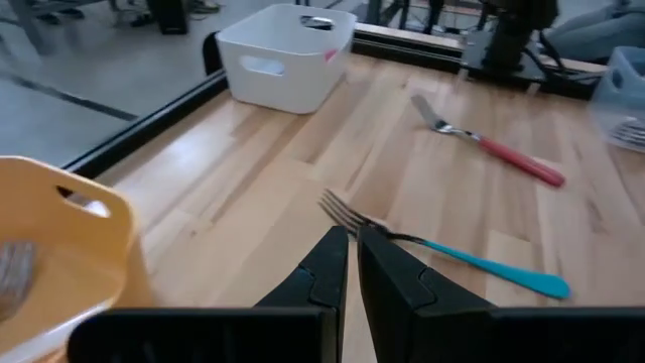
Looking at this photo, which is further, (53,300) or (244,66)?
(244,66)

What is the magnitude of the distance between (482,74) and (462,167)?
25.0 cm

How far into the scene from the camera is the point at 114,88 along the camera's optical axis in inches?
90.18

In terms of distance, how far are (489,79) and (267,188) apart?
1.374ft

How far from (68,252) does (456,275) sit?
0.295m

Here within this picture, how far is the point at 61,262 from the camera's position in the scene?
237 millimetres

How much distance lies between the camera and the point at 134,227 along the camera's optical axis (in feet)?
0.560

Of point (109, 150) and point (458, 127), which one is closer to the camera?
point (109, 150)

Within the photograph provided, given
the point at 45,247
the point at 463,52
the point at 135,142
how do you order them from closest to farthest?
1. the point at 45,247
2. the point at 135,142
3. the point at 463,52

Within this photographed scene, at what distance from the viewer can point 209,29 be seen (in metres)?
3.247

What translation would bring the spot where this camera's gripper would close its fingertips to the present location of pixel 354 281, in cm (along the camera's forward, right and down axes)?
(13.4, 1.2, 5.3)

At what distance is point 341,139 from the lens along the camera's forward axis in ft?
1.259

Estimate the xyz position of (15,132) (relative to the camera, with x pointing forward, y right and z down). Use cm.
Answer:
(184.7, -176.7, -30.0)

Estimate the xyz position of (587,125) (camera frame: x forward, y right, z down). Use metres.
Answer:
(0.440, 0.357, -0.081)

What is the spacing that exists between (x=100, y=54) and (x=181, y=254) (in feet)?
10.621

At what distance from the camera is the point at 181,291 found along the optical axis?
0.753 feet

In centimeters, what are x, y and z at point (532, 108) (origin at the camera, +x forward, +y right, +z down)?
(47.0, 30.2, -11.1)

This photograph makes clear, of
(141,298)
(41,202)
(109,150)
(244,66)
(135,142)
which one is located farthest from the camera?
(244,66)

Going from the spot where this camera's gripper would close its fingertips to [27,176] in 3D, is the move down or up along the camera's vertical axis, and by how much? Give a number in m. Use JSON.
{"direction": "up", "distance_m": 0.024}

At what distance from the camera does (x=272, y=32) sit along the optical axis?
520mm

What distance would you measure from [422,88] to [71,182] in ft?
1.486

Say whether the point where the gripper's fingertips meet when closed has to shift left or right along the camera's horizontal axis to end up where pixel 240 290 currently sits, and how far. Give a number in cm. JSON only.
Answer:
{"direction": "left", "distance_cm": 7.0}

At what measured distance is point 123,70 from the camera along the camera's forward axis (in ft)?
8.269

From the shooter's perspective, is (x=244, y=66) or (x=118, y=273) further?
(x=244, y=66)

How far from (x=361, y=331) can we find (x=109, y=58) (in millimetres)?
3228

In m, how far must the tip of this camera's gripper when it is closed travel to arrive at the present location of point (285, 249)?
0.162

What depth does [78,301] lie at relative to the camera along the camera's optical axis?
0.216 meters
